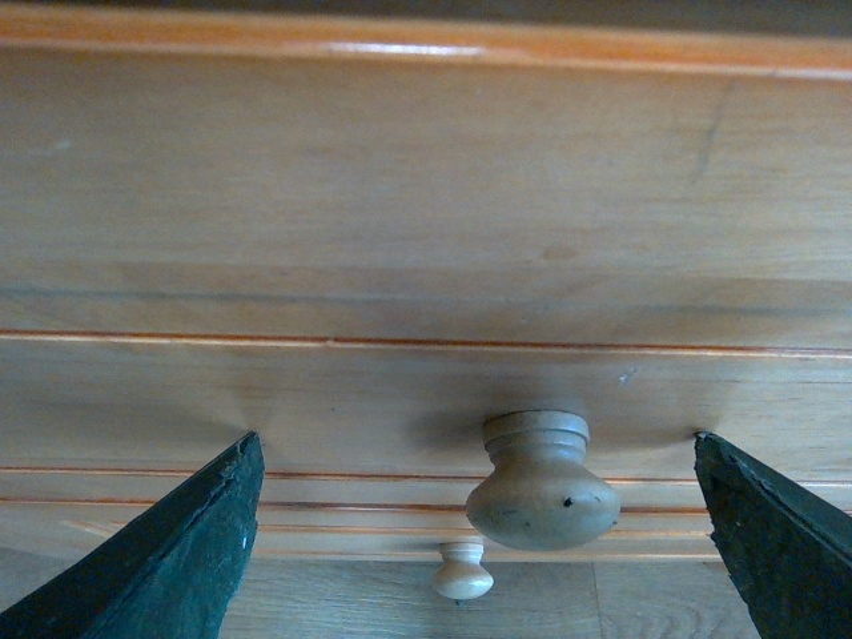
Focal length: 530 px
> For a straight-on approach to the drawer at (268, 385), what lateral and vertical repositioning does the gripper need first?
1. 3.2 cm to the left / 2.2 cm down 2. 3.2 cm to the left / 2.2 cm up 3. 3.2 cm to the right / 2.2 cm down 4. 3.2 cm to the right / 2.2 cm up
2. 3.2 cm to the left / 2.2 cm up
